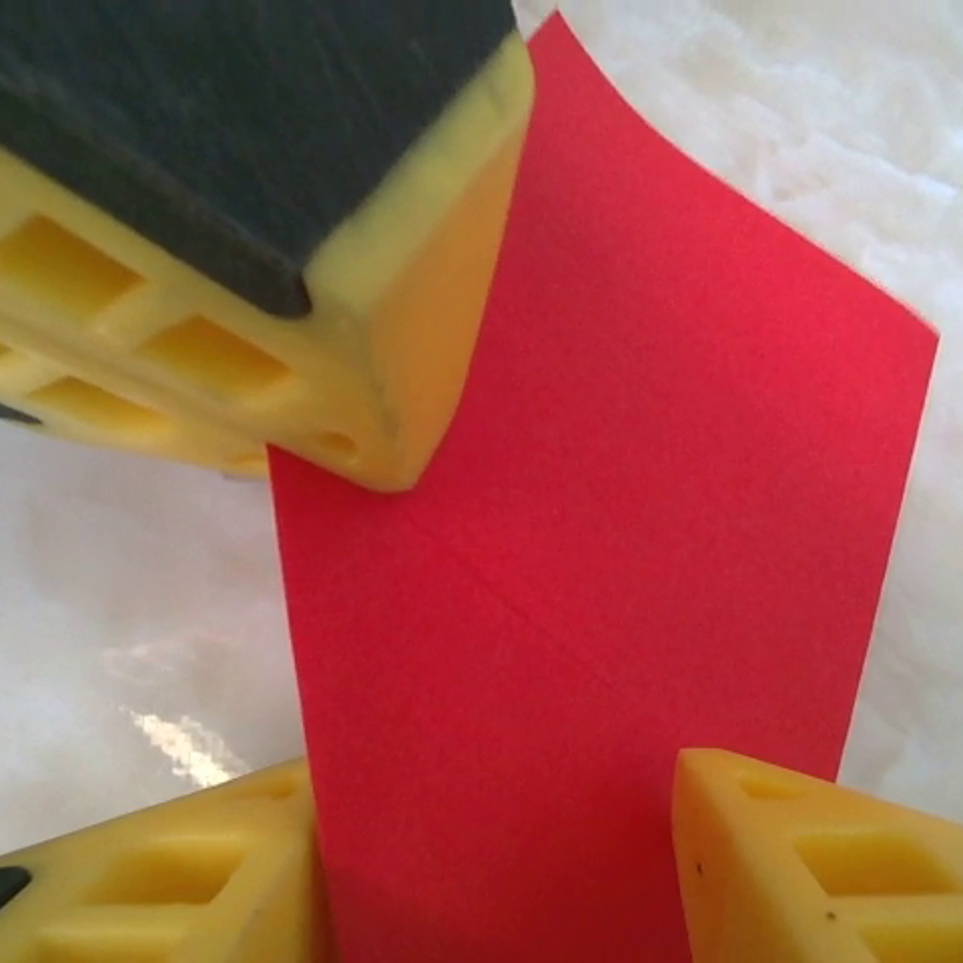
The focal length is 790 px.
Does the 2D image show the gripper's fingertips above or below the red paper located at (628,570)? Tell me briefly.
In the 2D image, the gripper's fingertips are below the red paper located at (628,570).

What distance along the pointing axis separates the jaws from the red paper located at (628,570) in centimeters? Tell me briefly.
That'd be 3.0 cm.

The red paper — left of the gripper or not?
No.

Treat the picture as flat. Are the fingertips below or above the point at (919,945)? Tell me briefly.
In the picture, the fingertips are above the point at (919,945).

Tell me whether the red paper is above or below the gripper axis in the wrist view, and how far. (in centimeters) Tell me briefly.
A correction of 1.2 cm up.

